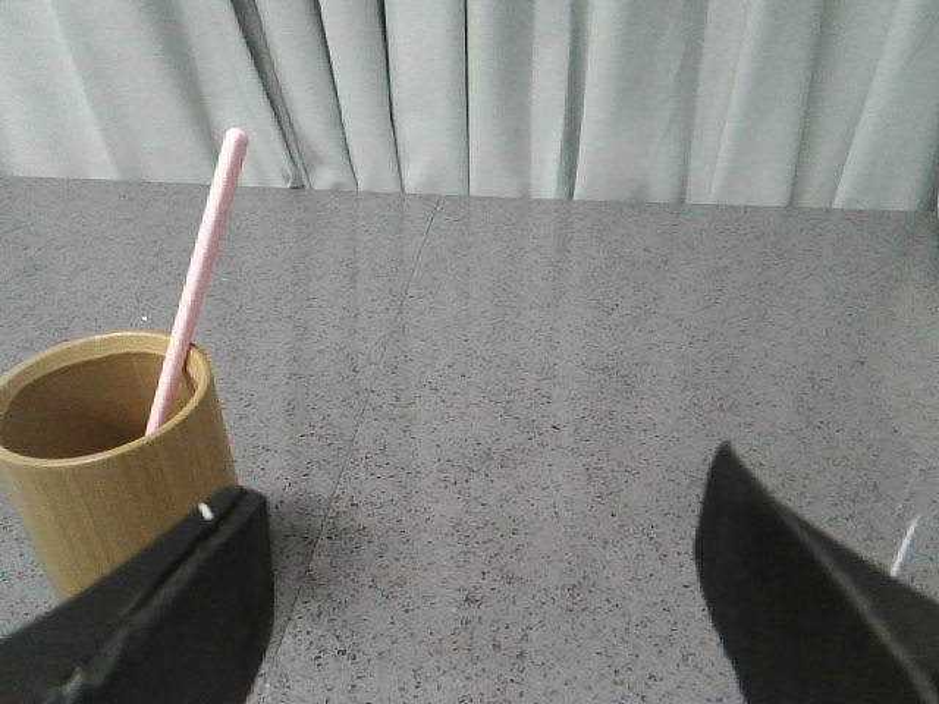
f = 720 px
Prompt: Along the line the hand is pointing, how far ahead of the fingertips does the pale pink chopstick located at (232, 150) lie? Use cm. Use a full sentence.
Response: Counting only the direction the gripper points, the pale pink chopstick located at (232, 150) is ahead of the jaw tips by 17.5 centimetres.

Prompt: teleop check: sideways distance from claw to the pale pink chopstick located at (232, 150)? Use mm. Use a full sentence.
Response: With respect to the gripper tips, the lateral displacement of the pale pink chopstick located at (232, 150) is 90 millimetres to the left.

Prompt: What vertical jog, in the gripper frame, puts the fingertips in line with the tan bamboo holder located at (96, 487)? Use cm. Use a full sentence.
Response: In the gripper's own frame, the vertical correction needed to align with the tan bamboo holder located at (96, 487) is 6.7 centimetres down.

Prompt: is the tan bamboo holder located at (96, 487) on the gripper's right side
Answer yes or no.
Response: No.

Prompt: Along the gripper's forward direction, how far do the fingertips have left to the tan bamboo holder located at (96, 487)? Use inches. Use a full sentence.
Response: The remaining forward travel before the fingers are even with the tan bamboo holder located at (96, 487) is 4.7 inches.

